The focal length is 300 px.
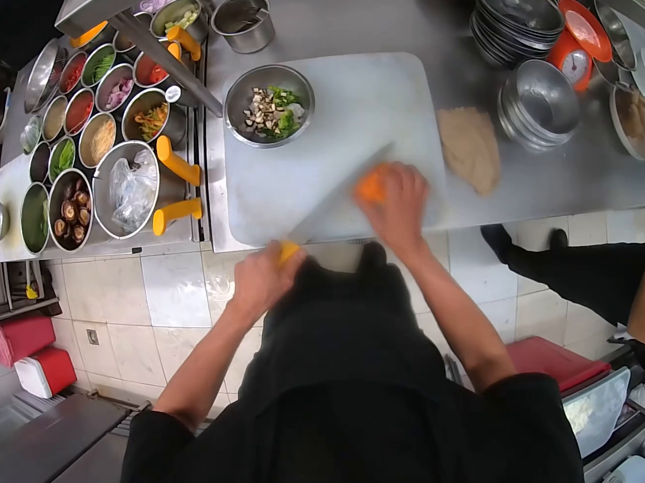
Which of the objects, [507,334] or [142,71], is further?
[507,334]

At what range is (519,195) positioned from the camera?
523mm

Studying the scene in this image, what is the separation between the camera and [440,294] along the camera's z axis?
411 millimetres

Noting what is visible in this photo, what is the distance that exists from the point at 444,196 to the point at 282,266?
0.316 metres

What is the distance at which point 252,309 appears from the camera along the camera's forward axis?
424 millimetres

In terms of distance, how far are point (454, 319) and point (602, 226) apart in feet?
5.776

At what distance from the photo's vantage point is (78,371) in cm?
151.2

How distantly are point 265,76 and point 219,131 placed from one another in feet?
0.470

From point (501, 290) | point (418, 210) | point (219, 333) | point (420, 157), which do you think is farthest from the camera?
point (501, 290)

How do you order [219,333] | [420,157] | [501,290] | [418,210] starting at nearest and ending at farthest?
1. [219,333]
2. [418,210]
3. [420,157]
4. [501,290]

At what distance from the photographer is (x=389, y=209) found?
1.530 ft

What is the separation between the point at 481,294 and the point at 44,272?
2693 millimetres

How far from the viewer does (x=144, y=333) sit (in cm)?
148.5

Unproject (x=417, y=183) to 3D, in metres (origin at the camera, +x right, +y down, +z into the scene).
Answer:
(0.147, -0.089, 0.445)

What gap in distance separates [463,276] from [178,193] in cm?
128.2

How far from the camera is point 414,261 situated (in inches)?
17.79

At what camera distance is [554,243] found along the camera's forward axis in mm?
1256

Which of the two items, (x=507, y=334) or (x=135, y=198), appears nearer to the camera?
(x=135, y=198)

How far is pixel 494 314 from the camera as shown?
132.5 centimetres

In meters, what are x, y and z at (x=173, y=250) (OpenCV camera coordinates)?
(-0.764, 0.052, 1.415)

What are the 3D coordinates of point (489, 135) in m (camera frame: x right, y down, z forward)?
(0.327, -0.206, 0.495)

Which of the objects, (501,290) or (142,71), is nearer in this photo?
(142,71)

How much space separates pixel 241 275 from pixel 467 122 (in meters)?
0.487
